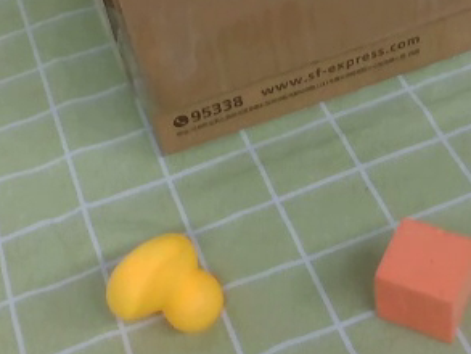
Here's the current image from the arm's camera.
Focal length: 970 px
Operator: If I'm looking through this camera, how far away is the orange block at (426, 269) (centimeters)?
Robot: 44.2 cm.
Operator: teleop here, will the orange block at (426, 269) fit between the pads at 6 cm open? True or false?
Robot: true
